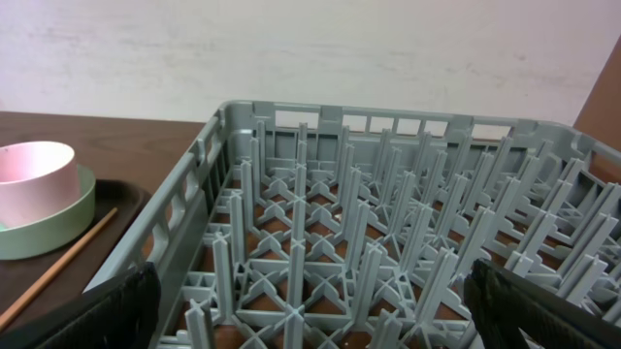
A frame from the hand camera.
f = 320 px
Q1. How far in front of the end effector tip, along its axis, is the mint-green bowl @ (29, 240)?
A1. I'd say 15.4 centimeters.

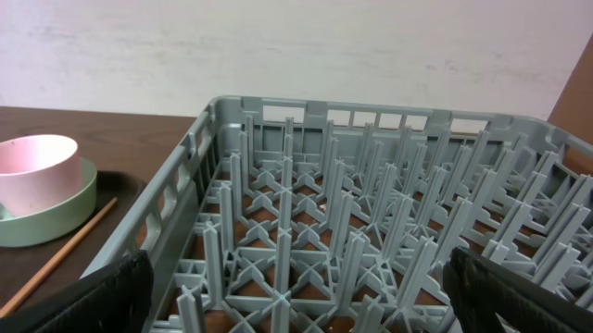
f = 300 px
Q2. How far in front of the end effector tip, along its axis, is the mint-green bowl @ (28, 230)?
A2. I'd say 15.4 centimeters.

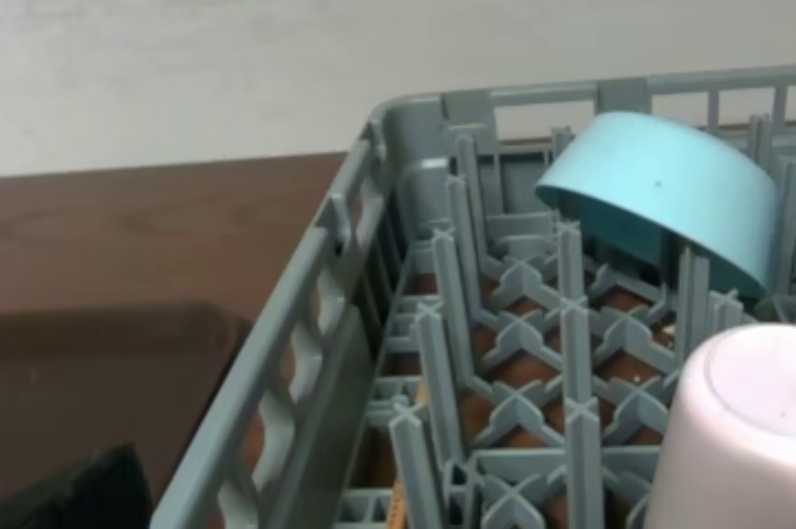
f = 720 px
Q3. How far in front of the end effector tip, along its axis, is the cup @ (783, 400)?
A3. I'd say 7.9 centimeters.

